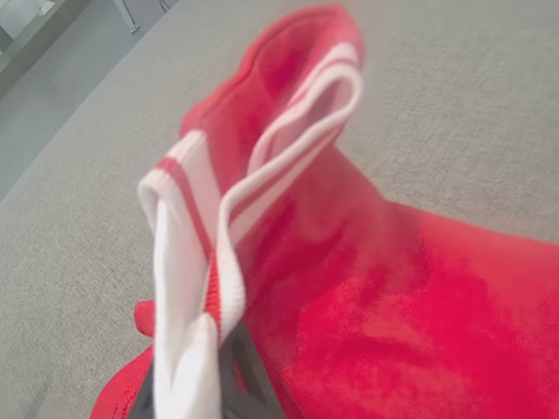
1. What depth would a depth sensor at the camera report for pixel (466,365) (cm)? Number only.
16.1
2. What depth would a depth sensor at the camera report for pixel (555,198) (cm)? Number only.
20.6
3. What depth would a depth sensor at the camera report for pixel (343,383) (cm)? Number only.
16.7
